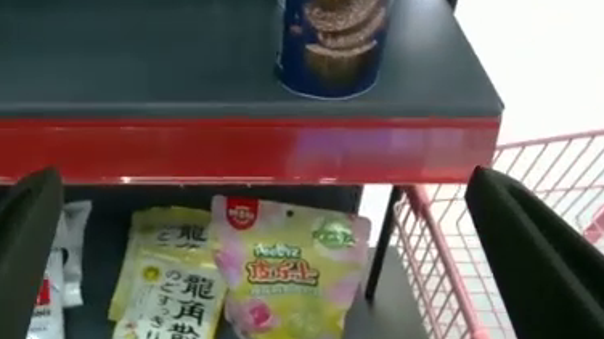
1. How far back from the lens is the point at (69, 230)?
About 713 mm
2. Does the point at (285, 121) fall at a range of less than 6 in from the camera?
No
